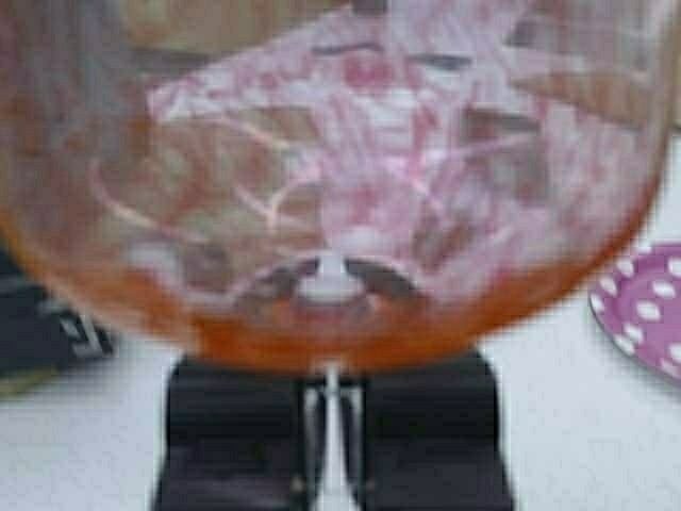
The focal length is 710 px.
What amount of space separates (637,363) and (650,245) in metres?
0.166

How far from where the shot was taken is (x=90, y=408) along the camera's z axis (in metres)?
0.483

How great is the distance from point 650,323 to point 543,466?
0.182 metres

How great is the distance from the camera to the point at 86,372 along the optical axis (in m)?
0.516

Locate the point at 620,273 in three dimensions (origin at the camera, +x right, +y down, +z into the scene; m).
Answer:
(0.228, -0.006, 0.593)

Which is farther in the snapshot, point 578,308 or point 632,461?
point 578,308

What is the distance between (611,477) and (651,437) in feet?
0.156

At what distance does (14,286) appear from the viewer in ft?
1.444

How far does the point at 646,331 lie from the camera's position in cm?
53.5

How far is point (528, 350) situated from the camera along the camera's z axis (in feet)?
1.709

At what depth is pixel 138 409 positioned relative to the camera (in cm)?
48.0

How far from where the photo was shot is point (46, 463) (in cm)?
44.2

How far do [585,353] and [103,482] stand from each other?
0.339 metres

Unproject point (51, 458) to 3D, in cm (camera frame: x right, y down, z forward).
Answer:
(-18.7, 11.3, 44.5)

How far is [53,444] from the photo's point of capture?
45.5 cm

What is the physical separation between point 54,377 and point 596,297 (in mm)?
414

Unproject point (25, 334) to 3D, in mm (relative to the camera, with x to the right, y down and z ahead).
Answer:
(-210, 35, 457)

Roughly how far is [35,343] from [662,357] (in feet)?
1.411

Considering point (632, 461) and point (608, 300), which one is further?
point (608, 300)

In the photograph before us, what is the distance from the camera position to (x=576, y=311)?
0.561 meters
